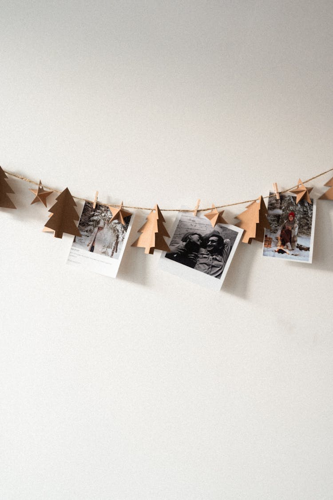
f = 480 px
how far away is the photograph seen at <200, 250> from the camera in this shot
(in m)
0.698 meters

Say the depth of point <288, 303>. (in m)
0.701 meters

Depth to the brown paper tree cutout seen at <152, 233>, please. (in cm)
68.6 centimeters

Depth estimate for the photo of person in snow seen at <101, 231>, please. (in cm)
71.0 centimeters

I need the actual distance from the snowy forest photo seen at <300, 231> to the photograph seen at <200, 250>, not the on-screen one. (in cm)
14.4 centimeters

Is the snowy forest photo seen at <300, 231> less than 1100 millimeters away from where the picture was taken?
Yes

